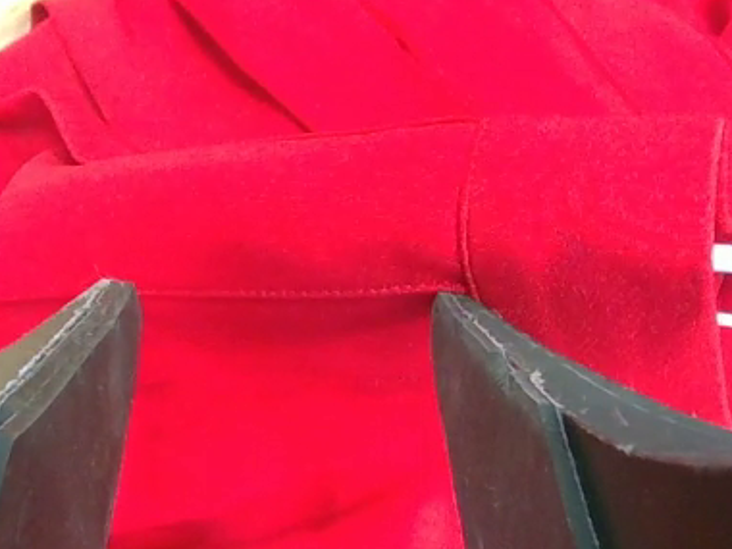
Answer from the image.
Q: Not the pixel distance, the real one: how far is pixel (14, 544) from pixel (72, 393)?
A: 2.4 cm
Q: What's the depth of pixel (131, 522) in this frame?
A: 23.8 cm
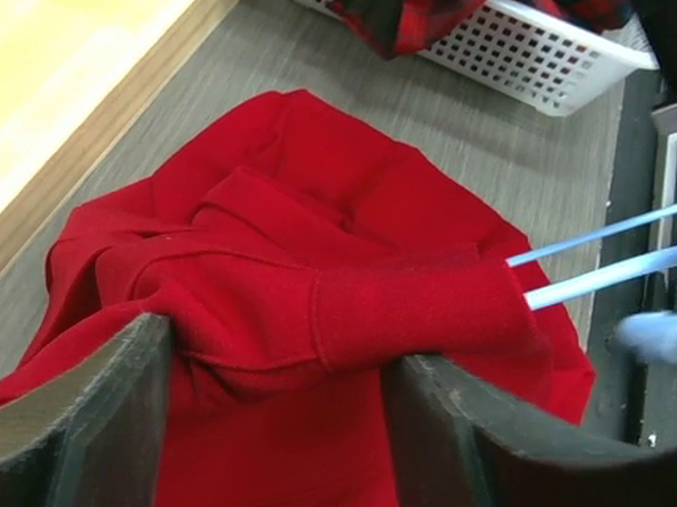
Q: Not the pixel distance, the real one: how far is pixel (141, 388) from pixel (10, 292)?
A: 31.6 cm
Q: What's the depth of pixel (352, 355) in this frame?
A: 13.4 cm
